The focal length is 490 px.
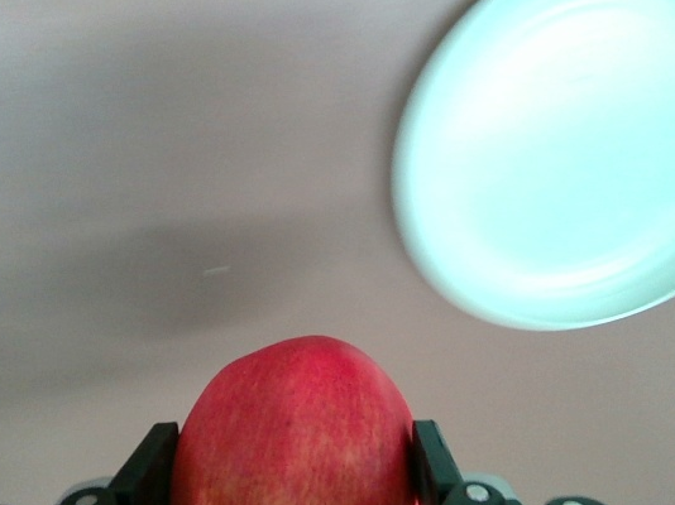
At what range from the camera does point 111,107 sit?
0.919ft

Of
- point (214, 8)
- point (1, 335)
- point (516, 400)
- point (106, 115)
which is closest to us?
point (214, 8)

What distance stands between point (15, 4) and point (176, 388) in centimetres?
26.8

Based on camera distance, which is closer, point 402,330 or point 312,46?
point 312,46

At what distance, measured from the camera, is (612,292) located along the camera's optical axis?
33.0cm

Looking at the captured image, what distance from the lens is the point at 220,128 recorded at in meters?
0.288

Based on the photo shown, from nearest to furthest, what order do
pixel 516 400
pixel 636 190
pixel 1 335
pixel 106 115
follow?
pixel 106 115
pixel 636 190
pixel 1 335
pixel 516 400

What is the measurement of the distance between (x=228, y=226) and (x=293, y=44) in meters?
0.117

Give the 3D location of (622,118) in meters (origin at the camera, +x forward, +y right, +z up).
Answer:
(0.291, 0.168, 0.079)

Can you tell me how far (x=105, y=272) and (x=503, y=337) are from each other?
0.938 feet

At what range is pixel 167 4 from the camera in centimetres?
25.8

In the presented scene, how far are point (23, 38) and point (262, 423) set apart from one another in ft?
0.854

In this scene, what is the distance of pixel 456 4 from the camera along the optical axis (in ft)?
0.864

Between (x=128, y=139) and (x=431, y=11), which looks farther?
(x=128, y=139)

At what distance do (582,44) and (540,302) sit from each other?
0.524 feet

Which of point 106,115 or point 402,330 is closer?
point 106,115

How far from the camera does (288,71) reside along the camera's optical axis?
27.5 cm

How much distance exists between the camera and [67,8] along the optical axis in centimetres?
25.7

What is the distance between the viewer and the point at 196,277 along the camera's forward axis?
33.1 cm

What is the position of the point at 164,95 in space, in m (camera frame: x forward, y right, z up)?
(0.278, -0.099, 0.090)

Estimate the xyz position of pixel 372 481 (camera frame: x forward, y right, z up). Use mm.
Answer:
(121, 9, -57)

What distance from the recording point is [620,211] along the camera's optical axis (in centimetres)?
31.4

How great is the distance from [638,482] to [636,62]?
367mm
